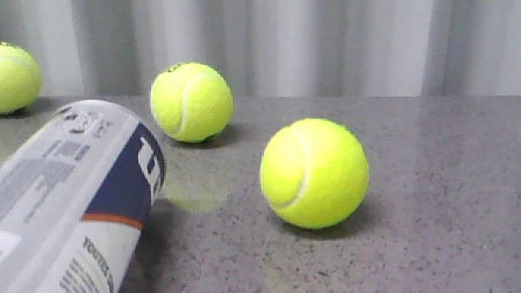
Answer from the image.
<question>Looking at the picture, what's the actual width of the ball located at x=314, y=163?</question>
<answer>~6.5 cm</answer>
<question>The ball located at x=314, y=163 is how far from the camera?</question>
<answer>~32.2 cm</answer>
